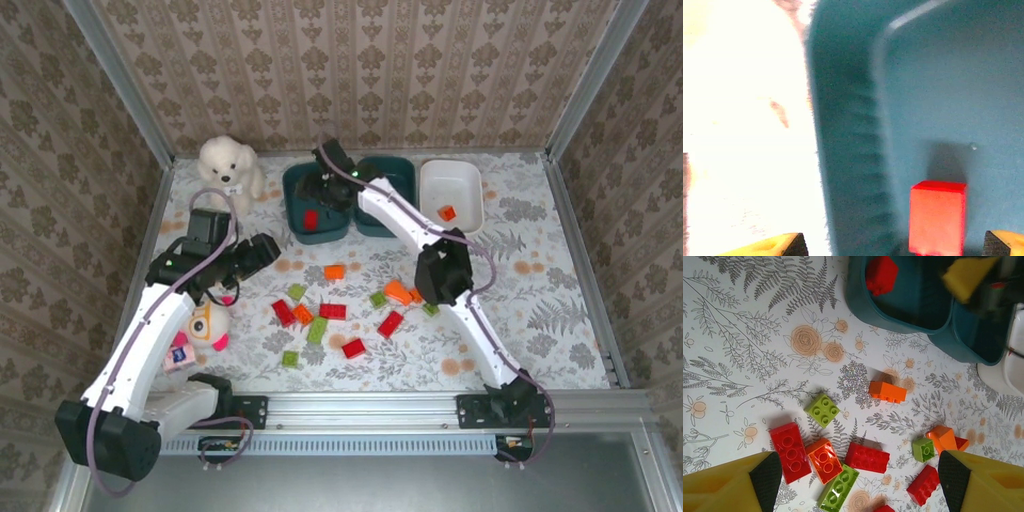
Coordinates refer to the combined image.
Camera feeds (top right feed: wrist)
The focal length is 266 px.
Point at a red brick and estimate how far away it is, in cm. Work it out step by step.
Location: (937, 219)
Edges: (909, 220), (964, 223)
Size in pixels = sqrt((964 - 909)^2 + (223 - 220)^2) = 55 px
Actual size: about 3.4 cm
Depth = focal length * actual size / size in pixels = 266 * 3.4 / 55 = 16.4 cm
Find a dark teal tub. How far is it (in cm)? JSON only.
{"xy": [850, 150], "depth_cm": 19.0}
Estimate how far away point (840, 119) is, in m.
0.187
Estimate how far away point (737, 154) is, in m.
0.335
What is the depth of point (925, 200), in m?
0.163
